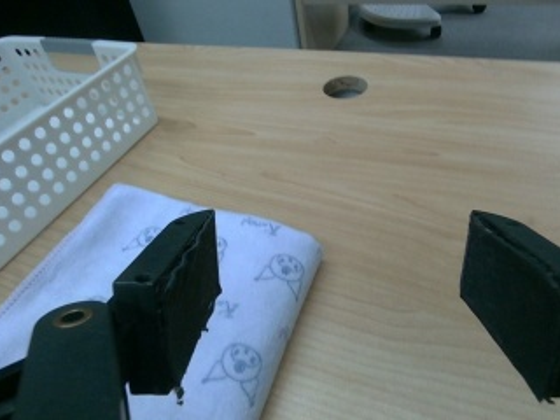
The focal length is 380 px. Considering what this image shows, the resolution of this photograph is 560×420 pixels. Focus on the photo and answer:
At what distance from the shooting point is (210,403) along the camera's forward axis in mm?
180

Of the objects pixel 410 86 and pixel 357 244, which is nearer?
pixel 357 244

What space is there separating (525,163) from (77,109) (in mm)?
371

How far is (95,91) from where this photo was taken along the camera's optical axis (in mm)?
345

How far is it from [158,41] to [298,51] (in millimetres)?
1298

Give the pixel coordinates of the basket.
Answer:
(34,112)

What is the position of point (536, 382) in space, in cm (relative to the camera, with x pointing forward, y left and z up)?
(6.9, -4.9, -3.3)

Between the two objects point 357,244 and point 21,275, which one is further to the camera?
point 21,275

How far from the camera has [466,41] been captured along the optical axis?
162.3 centimetres

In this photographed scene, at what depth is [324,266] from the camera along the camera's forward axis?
25.5 cm

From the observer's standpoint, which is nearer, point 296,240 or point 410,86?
point 296,240

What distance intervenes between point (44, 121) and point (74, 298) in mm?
152

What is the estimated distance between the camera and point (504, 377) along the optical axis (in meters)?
0.187

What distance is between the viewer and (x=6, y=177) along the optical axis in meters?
0.294

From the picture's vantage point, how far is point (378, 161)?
320 mm

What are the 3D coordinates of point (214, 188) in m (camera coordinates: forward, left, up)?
(0.334, 0.056, 0.019)

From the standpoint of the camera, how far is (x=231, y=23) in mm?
1482

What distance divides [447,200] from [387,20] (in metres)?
1.729
